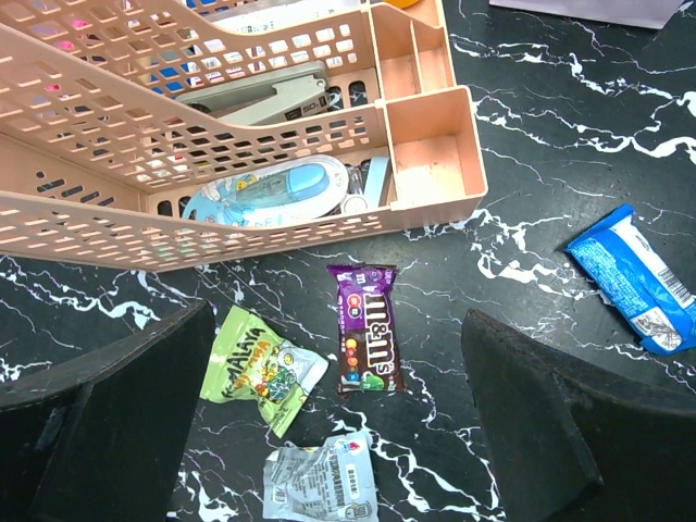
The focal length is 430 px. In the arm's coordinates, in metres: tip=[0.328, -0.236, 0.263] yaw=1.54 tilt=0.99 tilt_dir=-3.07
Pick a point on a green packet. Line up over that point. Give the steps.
Green packet: pixel (257, 364)
Going straight down, the gripper lands at: (377, 315)
Offset right in the image ≈ -0.109 m
Offset up in the image ≈ -0.045 m
Image right, in the arm's axes = (cos(yaw), sin(yaw)) = (cos(1.54), sin(1.54)) = (0.031, 1.000)
Image up, in the arm's axes = (-sin(yaw), cos(yaw)) = (-1.000, 0.031)
Move = offset right × image right + offset up × image up = -0.109 × (0.031, 1.000) + (-0.045) × (-1.000, 0.031) = (0.042, -0.110) m
Goal = tip + move = (0.328, -0.236) + (0.042, -0.110) = (0.370, -0.346) m
Length of the move = √(0.042² + (-0.110)²) = 0.118 m
Lined up before the move (within 0.02 m)? 0.118 ≥ 0.02, so no
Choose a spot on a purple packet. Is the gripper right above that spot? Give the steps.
Purple packet: pixel (368, 359)
Going straight down, the gripper lands at: (377, 315)
Offset right in the image ≈ -0.008 m
Offset up in the image ≈ -0.038 m
Image right, in the arm's axes = (cos(yaw), sin(yaw)) = (cos(1.54), sin(1.54)) = (0.031, 1.000)
Image up, in the arm's axes = (-sin(yaw), cos(yaw)) = (-1.000, 0.031)
Move = offset right × image right + offset up × image up = -0.008 × (0.031, 1.000) + (-0.038) × (-1.000, 0.031) = (0.038, -0.009) m
Goal = tip + move = (0.328, -0.236) + (0.038, -0.009) = (0.366, -0.245) m
Length of the move = √(0.038² + (-0.009)²) = 0.039 m
Lined up (within 0.02 m)? 0.039 ≥ 0.02, so no
